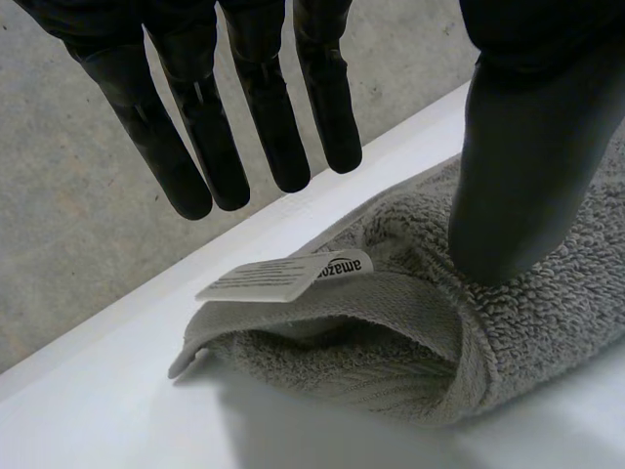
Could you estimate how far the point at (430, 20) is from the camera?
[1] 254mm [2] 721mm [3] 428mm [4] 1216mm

[2] 721mm

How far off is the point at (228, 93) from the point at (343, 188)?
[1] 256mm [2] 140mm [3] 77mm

[1] 256mm

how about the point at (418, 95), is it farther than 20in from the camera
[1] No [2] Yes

[2] Yes

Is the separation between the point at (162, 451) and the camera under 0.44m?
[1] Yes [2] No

[1] Yes

